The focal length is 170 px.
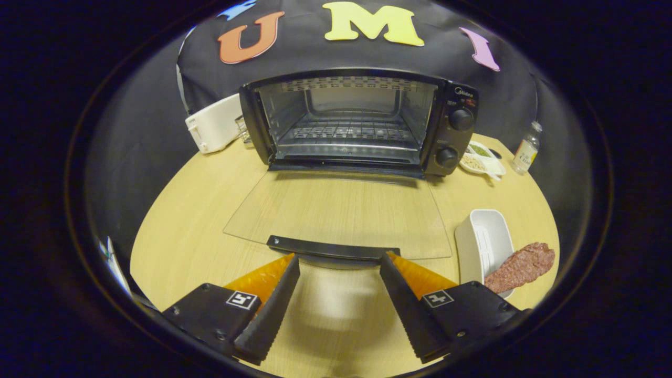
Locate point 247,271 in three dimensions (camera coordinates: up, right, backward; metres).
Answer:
(-0.117, -0.120, -0.169)

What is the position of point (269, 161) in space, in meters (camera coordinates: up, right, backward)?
(0.064, -0.130, -0.283)

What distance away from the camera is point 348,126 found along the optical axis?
1.168ft

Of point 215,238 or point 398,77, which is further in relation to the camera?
point 215,238

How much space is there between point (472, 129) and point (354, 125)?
260mm

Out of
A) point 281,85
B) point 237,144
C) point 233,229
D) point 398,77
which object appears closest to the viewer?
point 398,77

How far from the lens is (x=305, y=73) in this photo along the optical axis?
6.25 inches

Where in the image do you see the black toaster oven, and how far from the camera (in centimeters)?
(446, 123), 18.0 centimeters

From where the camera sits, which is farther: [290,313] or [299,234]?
[299,234]

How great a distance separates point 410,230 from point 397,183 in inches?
4.14

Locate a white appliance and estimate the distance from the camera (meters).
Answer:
(215,123), 0.346 meters

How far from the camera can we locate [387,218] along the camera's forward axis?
8.88 inches

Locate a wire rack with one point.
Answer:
(346, 130)

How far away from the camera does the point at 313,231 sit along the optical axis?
21.5cm

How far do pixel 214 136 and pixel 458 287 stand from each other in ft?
1.952

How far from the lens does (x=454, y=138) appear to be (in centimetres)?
19.3

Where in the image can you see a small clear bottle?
[526, 150]

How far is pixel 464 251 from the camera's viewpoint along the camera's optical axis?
0.497 feet

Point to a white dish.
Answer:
(485, 238)

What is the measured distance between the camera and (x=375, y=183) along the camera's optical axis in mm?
280

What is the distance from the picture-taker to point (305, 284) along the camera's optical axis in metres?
0.160

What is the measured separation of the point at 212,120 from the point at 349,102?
395 millimetres
